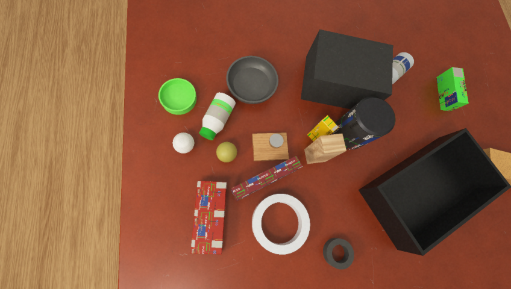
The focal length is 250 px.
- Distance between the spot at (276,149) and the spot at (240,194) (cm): 13.4
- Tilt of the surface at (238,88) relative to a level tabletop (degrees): 0
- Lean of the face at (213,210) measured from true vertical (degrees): 90
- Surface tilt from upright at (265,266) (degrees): 90
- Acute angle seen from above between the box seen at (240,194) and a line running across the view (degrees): 27
